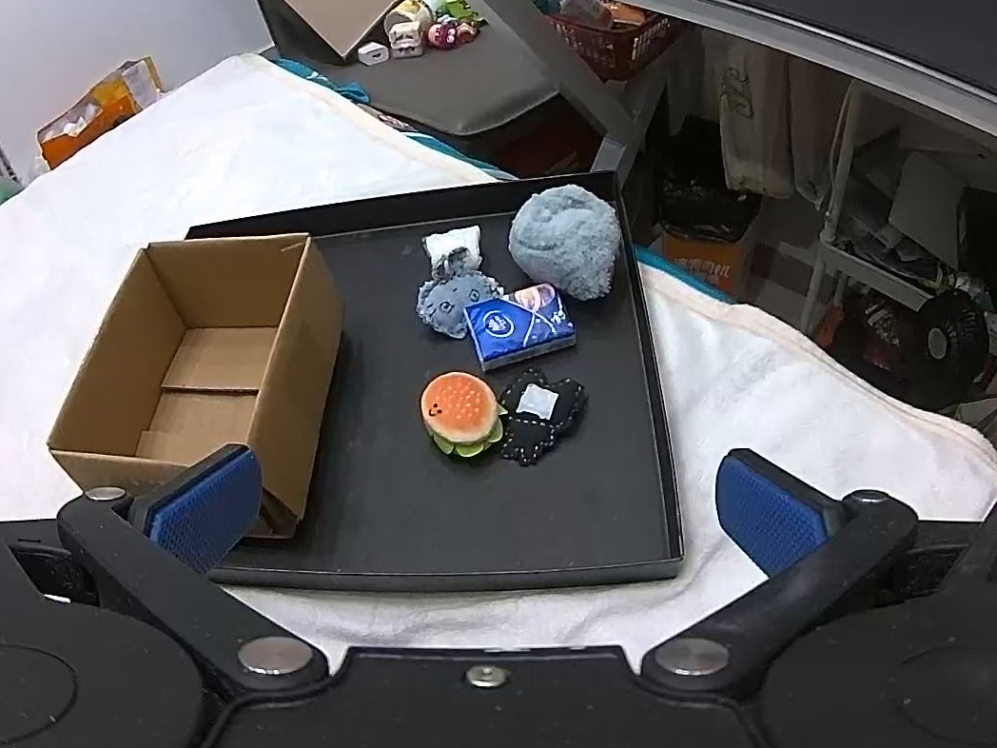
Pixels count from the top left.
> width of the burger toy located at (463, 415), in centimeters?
5.0 centimeters
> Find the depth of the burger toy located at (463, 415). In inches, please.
17.7 inches
